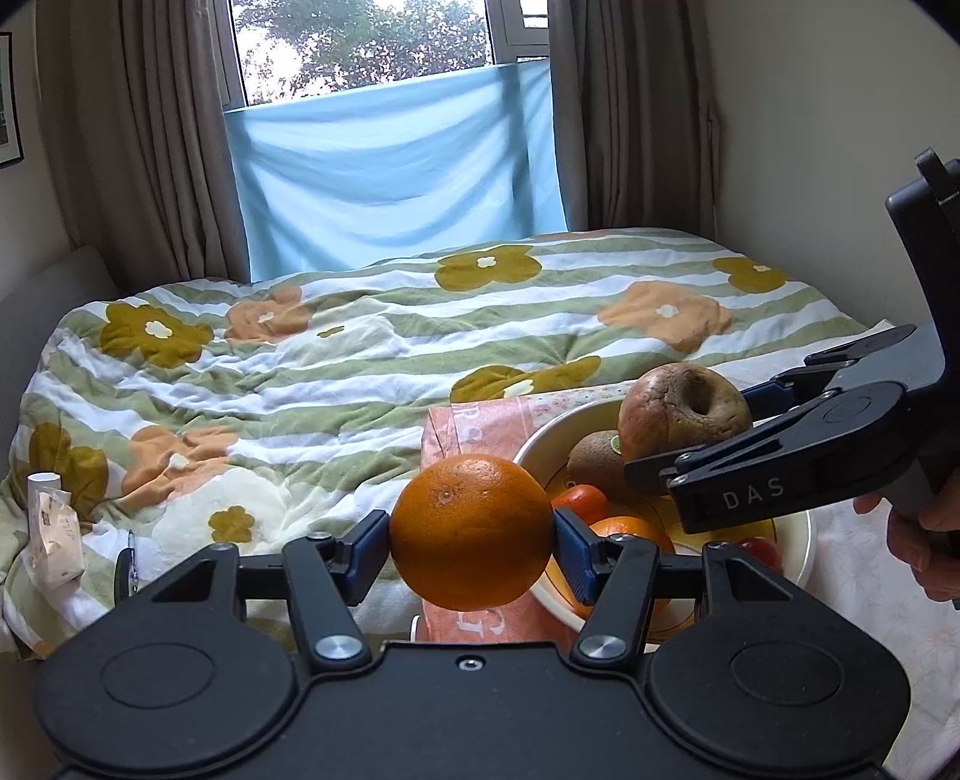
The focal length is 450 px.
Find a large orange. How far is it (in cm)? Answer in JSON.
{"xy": [471, 524], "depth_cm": 12.7}
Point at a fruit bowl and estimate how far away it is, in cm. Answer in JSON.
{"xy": [545, 453], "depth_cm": 29.5}
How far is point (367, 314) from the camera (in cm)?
95.9
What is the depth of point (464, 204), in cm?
141.8
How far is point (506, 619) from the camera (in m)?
0.225
